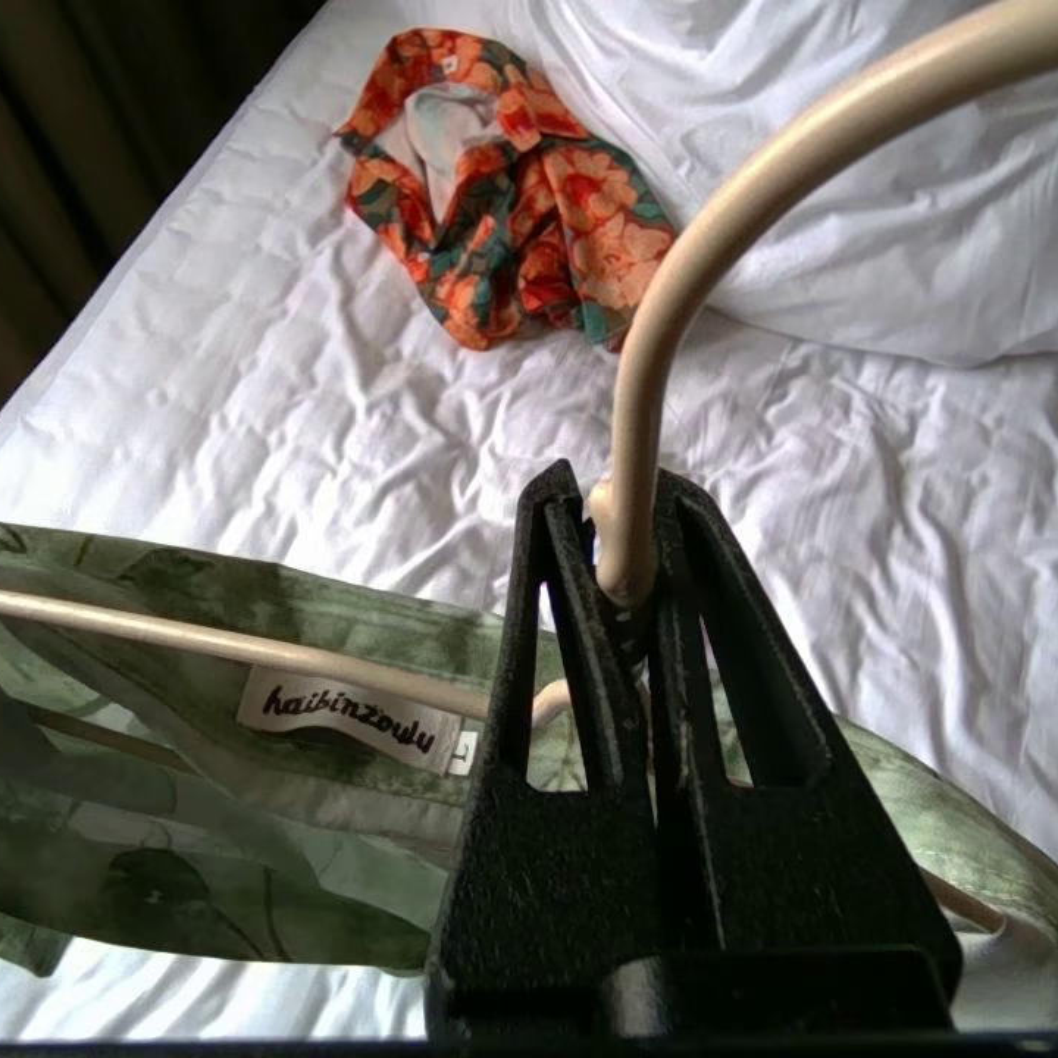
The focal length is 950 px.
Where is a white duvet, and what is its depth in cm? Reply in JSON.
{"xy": [1017, 519], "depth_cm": 81.8}
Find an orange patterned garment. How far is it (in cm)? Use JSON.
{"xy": [507, 203], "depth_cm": 87.3}
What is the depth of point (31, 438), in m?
0.89
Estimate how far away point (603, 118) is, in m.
0.91
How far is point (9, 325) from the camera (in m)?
1.53
